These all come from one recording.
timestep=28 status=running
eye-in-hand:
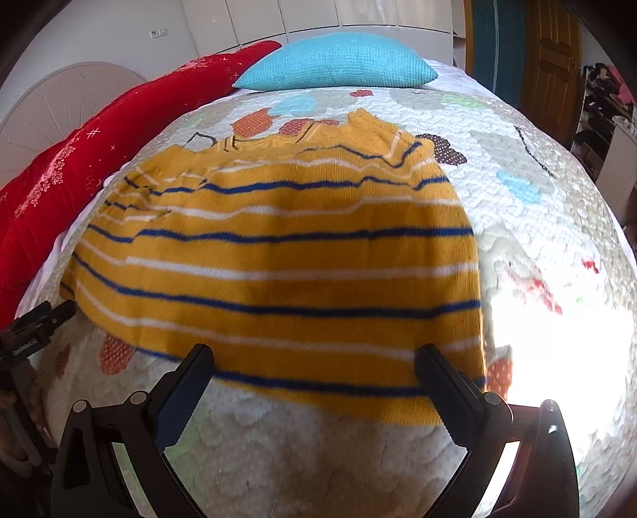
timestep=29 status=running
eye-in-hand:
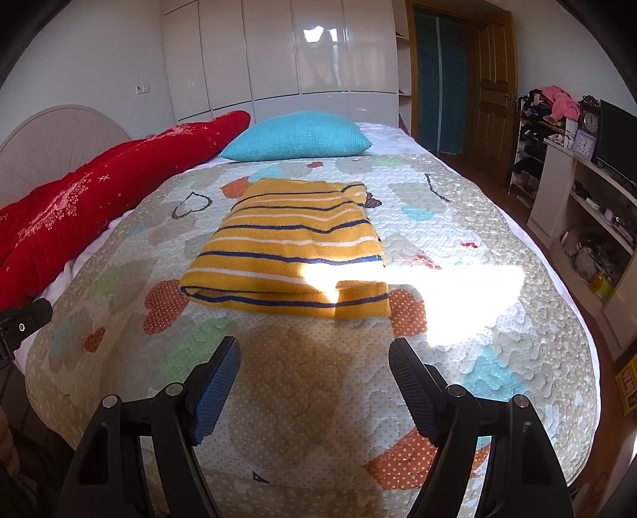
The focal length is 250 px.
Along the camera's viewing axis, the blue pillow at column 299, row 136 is 0.60 metres out.
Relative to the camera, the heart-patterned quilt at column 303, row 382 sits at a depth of 0.19 metres.
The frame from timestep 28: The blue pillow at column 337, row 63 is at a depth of 0.35 metres.
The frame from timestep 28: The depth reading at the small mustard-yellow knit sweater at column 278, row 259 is 0.13 metres.
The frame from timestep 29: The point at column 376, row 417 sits 0.16 metres from the camera.
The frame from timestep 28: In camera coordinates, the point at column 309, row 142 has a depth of 0.23 metres.
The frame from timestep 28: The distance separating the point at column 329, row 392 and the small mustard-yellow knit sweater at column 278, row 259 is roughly 0.07 metres.
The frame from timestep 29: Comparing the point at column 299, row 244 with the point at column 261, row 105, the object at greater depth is the point at column 261, row 105.
